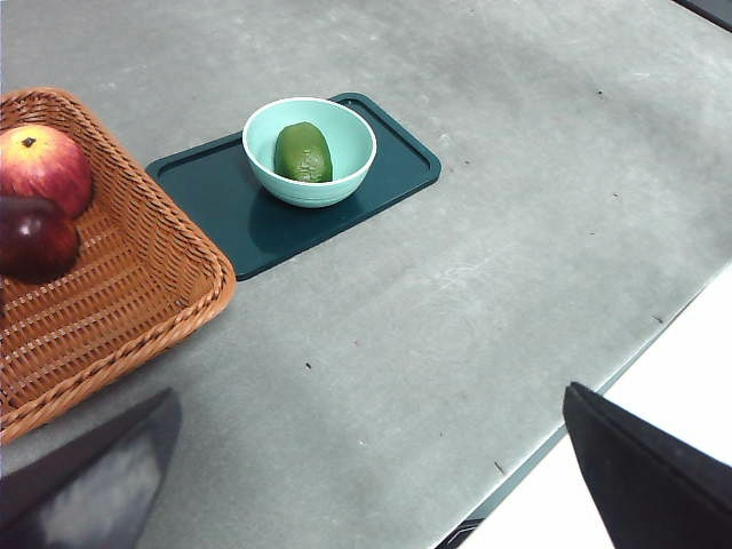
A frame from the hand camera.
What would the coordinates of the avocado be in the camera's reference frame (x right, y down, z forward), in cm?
(-6.7, -11.5, 47.6)
